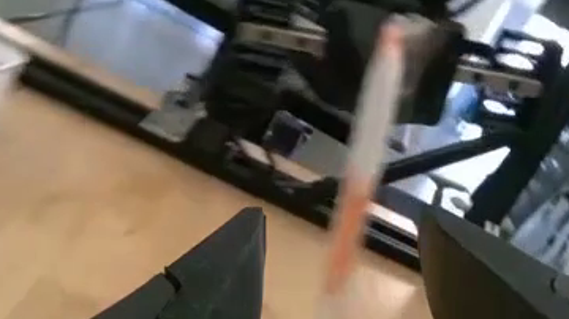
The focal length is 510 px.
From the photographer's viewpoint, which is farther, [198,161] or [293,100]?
[293,100]

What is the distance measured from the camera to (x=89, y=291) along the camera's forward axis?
1.238 feet

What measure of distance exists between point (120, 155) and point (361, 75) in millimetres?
388

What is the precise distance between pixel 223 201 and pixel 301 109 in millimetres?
480

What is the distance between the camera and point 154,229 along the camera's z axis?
0.48 m

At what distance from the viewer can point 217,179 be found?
2.103 feet

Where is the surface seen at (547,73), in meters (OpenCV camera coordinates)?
(0.151, -0.050, 0.289)

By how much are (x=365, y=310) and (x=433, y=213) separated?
0.47 meters

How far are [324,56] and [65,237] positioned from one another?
0.27m

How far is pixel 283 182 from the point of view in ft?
2.21

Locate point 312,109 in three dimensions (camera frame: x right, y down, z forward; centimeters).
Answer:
(5.6, -10.2, 103.5)

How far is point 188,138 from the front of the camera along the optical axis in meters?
0.65

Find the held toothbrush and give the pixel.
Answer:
(359, 161)

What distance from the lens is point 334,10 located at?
0.26 metres

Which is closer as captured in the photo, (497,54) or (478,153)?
(497,54)

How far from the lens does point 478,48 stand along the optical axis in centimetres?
28.4

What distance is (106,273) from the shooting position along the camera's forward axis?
1.313 feet

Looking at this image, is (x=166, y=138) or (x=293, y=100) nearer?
(x=166, y=138)
